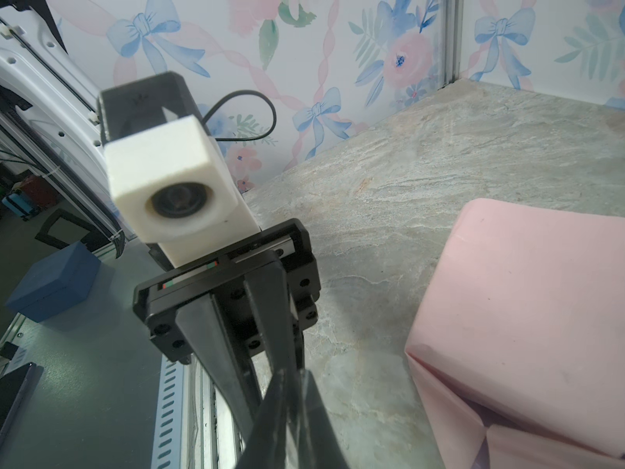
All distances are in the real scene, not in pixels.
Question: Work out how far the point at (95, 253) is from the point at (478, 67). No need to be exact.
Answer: 1.13 m.

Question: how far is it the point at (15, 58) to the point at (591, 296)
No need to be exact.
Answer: 0.52 m.

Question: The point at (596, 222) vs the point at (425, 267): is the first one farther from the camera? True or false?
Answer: False.

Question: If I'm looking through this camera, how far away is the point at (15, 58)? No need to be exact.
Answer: 0.21 m.

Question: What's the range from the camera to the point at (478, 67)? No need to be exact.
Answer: 0.71 m.

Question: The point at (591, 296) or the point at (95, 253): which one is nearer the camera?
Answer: The point at (591, 296).

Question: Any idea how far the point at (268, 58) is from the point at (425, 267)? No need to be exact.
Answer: 0.54 m.

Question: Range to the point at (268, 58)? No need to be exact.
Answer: 0.59 m.

